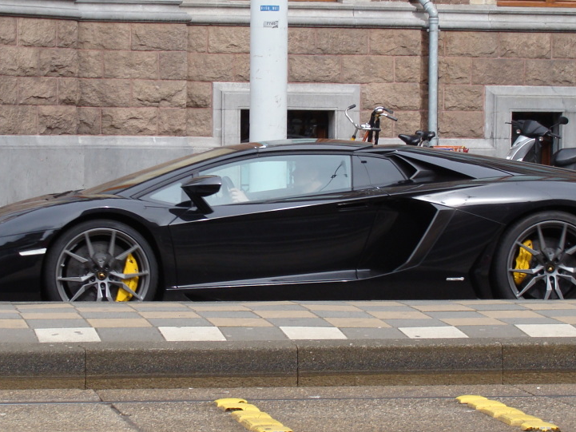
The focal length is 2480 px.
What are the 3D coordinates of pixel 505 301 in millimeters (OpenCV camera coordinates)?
(1382, 543, 15806)

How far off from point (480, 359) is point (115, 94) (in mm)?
18275

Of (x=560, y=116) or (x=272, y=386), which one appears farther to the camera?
(x=560, y=116)

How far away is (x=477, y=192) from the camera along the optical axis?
16.6 m

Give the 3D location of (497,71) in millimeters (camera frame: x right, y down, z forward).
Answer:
(2806, -1939, 33255)

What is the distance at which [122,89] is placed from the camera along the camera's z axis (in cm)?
3111

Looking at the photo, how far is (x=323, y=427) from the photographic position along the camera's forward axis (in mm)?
11189

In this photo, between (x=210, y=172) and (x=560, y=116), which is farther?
(x=560, y=116)

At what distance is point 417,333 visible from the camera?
44.5 feet

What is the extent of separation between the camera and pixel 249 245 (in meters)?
16.0

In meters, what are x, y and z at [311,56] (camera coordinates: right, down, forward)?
(0.31, -2.10, 32.50)

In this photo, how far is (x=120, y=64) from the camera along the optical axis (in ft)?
102

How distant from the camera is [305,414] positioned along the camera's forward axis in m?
11.7

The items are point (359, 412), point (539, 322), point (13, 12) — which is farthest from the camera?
point (13, 12)

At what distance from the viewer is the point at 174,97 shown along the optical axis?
3151 centimetres

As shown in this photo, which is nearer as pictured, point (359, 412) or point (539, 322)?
point (359, 412)

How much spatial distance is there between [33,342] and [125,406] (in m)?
0.91

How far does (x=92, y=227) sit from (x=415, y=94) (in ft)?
58.5

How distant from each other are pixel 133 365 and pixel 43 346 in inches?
18.7

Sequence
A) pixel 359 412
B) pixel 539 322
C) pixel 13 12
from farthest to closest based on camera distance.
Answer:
pixel 13 12
pixel 539 322
pixel 359 412

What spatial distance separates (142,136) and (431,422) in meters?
20.1

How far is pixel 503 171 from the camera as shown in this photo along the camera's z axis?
1713 cm

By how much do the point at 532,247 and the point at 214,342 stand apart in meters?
4.36
